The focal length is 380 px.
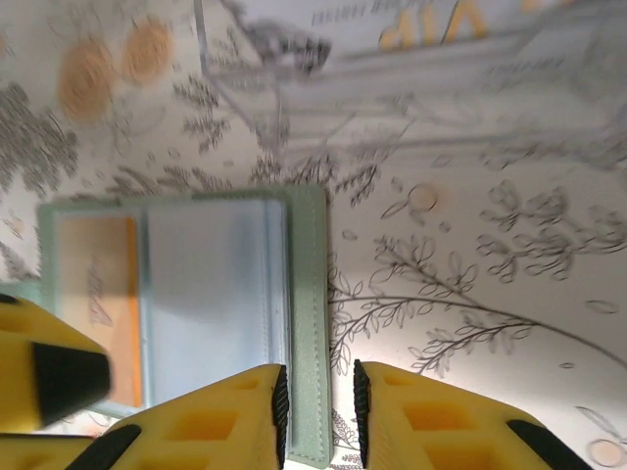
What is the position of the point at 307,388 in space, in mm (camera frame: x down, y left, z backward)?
(57, 3, -141)

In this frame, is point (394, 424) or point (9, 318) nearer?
point (394, 424)

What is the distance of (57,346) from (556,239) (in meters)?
0.146

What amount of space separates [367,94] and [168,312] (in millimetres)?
122

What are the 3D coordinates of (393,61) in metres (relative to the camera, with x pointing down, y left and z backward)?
(-0.057, -0.025, -0.125)

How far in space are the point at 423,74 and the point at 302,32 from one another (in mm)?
49

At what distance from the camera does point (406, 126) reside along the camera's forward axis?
125mm

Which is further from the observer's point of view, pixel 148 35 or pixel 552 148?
pixel 148 35

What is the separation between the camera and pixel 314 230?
0.140m

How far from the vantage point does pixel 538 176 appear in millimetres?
111

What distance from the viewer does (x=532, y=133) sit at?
0.364 ft

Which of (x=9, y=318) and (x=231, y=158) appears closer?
(x=9, y=318)

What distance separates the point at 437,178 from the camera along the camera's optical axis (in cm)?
12.3

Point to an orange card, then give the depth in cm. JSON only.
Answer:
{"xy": [95, 294], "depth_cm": 18.6}

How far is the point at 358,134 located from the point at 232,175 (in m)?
0.054

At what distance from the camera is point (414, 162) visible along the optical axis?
0.125 m

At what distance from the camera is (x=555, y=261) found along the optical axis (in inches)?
4.34

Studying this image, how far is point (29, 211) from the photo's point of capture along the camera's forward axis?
0.680 ft
